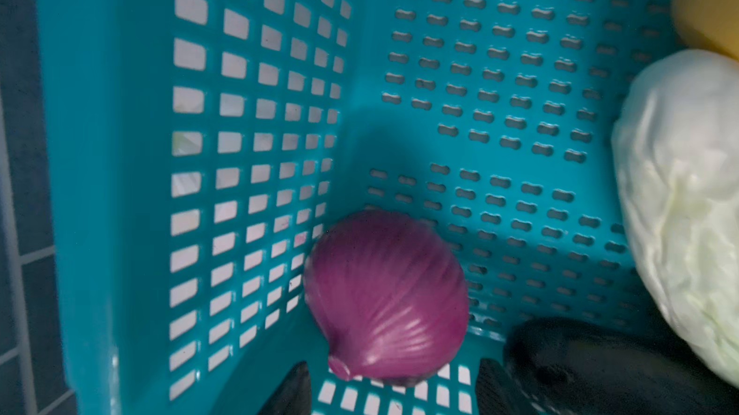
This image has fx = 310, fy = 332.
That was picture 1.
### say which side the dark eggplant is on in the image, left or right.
right

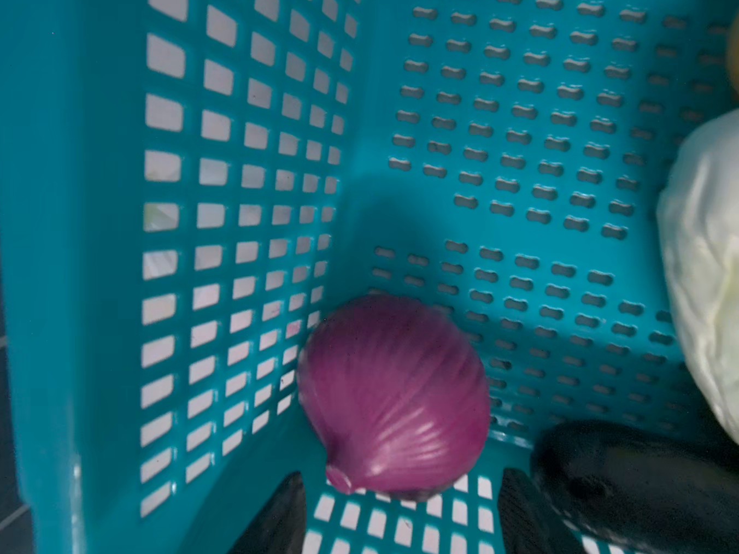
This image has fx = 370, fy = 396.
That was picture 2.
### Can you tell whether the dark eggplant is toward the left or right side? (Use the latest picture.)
right

